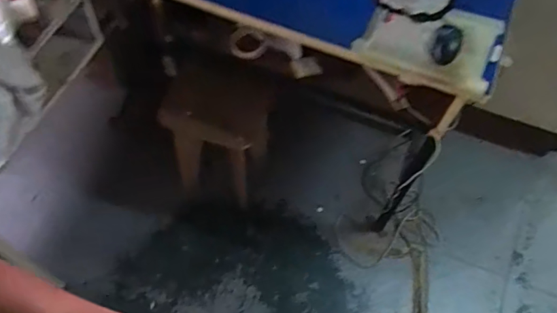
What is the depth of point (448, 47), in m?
1.01
